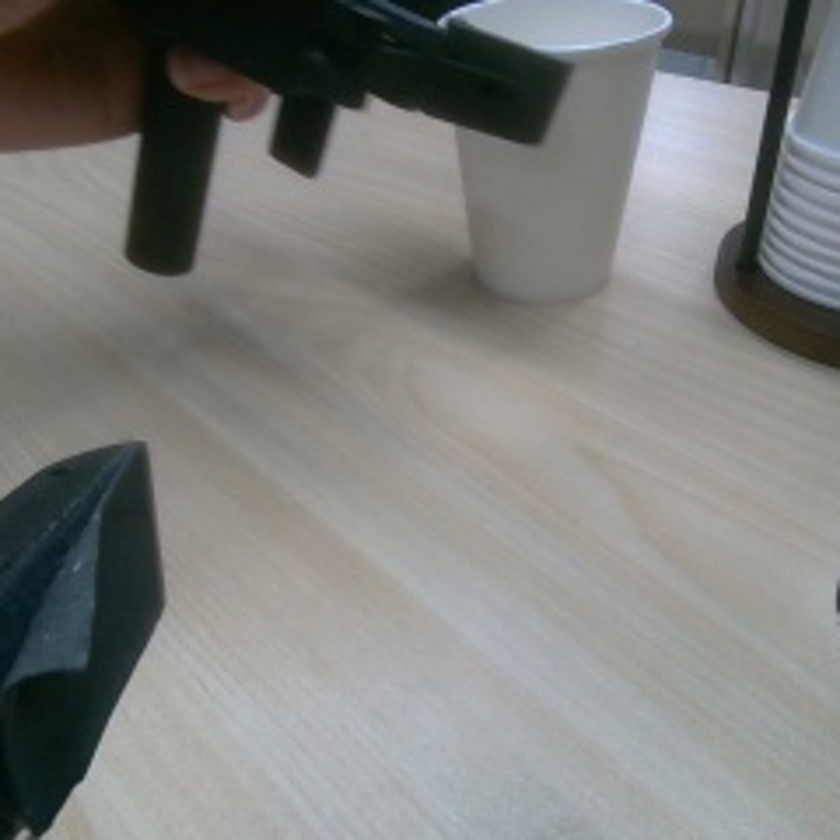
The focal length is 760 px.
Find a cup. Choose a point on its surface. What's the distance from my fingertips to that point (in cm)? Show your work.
Where the fingertips would meet: at (485, 464), depth ≈ 11.2 cm
Cup: at (561, 159), depth ≈ 24.1 cm
Forward = object depth - fingertip depth = 24.1 - 11.2 = 12.9 cm
Right of the fingertips ≈ 3.4 cm
Down from the fingertips ≈ -8.9 cm
Total distance = sqrt(forward^2 + right^2 + down^2) = sqrt(12.9^2 + 3.4^2 + (-8.9)^2) = 16.0 cm
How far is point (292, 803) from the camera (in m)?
0.144
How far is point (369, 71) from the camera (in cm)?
19.3
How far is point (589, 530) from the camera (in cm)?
19.4
